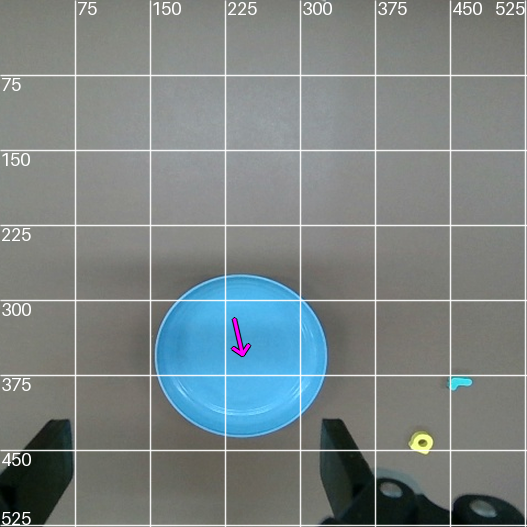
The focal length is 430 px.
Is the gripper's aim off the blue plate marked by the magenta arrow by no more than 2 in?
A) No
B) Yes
A
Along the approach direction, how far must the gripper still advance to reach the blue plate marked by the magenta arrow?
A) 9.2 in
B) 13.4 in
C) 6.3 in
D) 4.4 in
B
